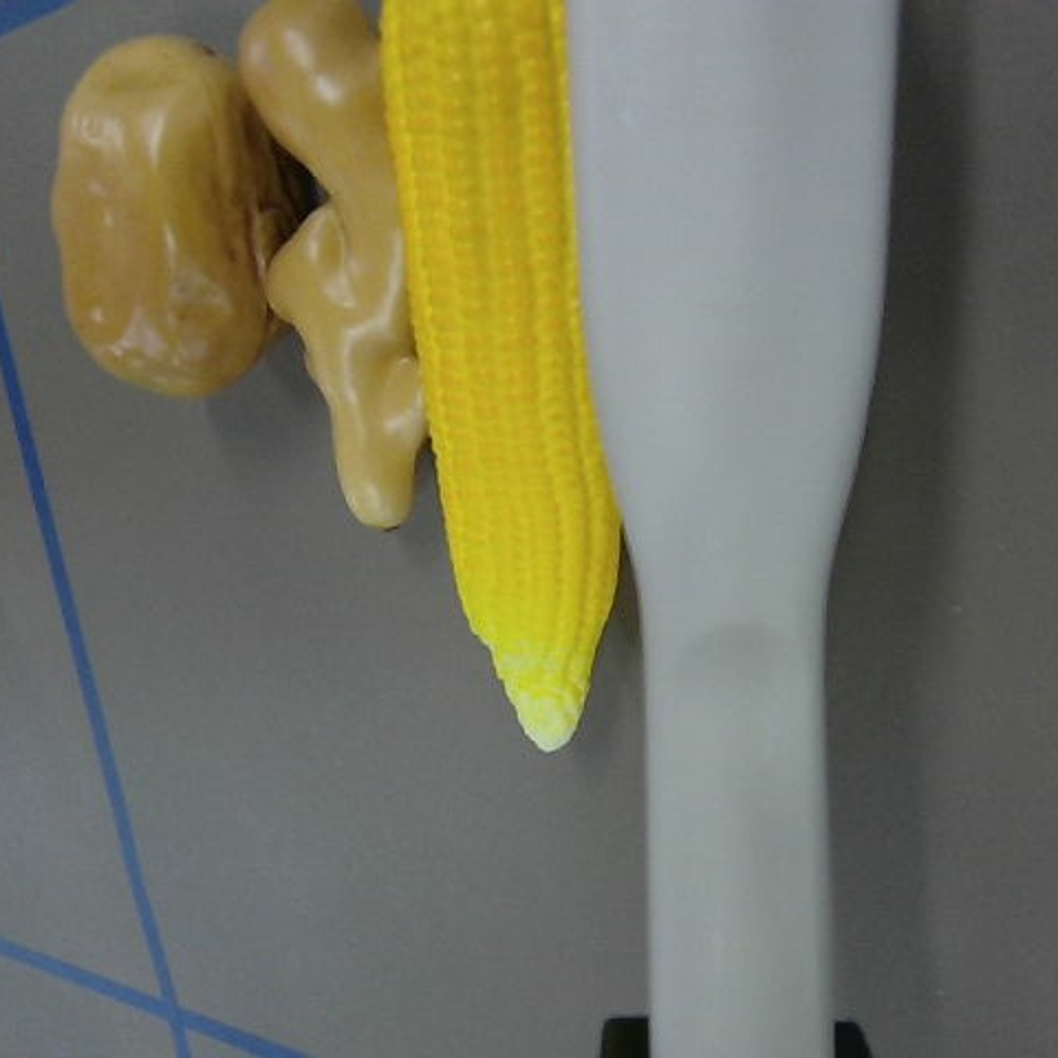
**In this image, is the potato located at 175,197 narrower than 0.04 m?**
no

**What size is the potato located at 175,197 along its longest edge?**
0.090 m

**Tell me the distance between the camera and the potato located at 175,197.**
0.256 m

